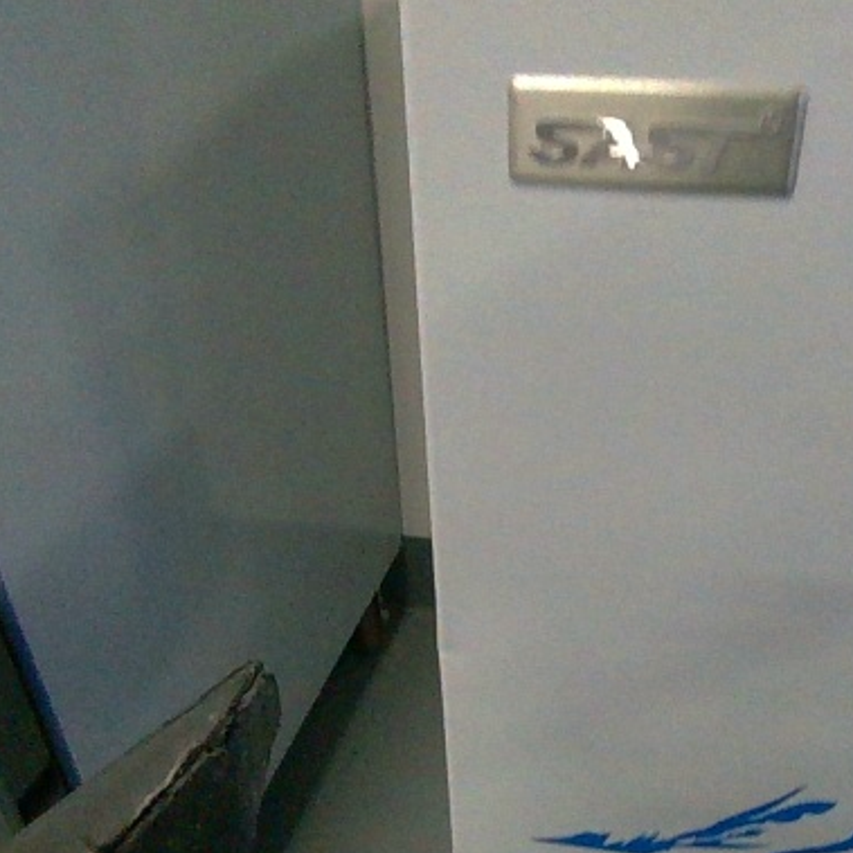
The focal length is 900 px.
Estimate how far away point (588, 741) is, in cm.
33.7
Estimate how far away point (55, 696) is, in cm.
48.0
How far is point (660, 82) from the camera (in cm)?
21.7
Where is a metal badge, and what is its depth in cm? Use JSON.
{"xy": [581, 129], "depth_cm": 22.5}
